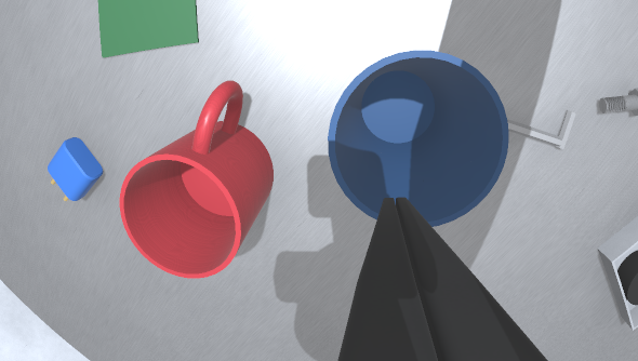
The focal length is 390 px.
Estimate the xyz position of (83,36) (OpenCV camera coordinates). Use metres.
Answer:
(-0.190, -0.110, 0.256)

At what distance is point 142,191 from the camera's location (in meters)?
0.224

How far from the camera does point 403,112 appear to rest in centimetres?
25.0

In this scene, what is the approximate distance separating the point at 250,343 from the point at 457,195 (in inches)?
9.98

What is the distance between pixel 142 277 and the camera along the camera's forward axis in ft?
1.071

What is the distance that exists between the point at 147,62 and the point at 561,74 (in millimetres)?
302

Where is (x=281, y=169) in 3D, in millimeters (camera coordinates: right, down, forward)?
(-27, -8, 277)

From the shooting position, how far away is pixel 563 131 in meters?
0.240

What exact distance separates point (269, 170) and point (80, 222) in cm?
20.0

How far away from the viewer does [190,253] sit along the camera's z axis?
9.26 inches

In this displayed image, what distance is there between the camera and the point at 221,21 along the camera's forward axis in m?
0.245

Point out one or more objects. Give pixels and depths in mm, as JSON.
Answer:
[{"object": "plug", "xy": [75, 169], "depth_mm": 268}, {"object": "hex key", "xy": [545, 135], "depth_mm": 242}, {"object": "mug", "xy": [189, 201], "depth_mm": 282}, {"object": "cup", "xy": [419, 135], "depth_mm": 255}]

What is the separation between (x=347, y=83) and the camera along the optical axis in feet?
0.825

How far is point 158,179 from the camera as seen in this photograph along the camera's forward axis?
245 millimetres
